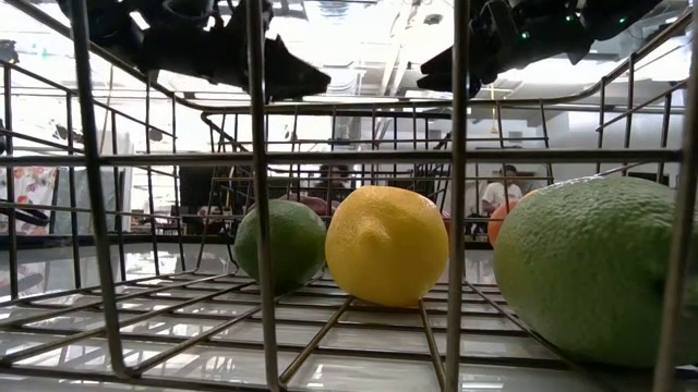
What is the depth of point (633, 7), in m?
0.416
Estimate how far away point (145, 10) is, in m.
0.398
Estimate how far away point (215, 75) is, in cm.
41.8
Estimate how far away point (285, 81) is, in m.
0.406
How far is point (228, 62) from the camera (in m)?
0.409
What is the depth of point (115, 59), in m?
0.415
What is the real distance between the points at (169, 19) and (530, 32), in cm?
44.5
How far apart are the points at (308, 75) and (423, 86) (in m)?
0.180
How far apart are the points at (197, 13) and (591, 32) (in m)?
0.500
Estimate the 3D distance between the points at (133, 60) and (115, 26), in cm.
3.6
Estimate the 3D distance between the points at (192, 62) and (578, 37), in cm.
47.4
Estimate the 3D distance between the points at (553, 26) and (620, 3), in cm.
7.0
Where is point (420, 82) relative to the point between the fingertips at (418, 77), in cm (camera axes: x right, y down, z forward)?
0.8, -0.2, 2.5
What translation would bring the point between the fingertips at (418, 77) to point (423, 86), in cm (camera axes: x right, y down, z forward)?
1.2, 0.4, 2.4
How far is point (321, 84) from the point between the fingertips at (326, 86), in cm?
3.1
